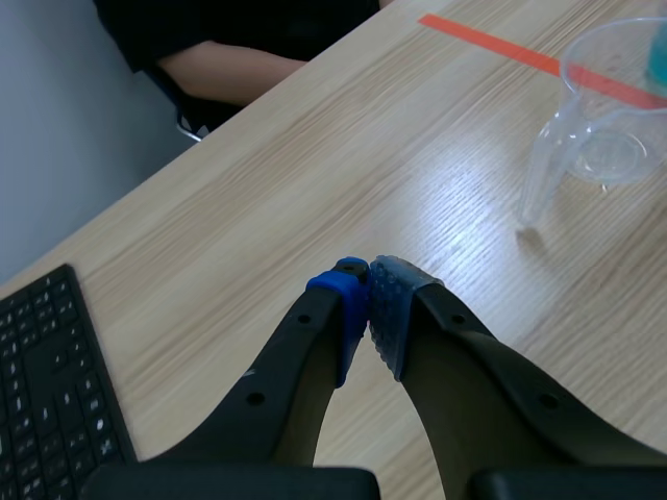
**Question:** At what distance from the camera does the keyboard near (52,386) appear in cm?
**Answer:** 34.4 cm.

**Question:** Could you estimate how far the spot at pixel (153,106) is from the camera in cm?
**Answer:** 71.3 cm.

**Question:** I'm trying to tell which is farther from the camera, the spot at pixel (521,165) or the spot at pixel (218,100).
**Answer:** The spot at pixel (218,100).

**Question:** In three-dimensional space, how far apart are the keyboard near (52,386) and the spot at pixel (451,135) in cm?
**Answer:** 42.0 cm.

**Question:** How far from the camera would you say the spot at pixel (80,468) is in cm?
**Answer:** 29.9 cm.

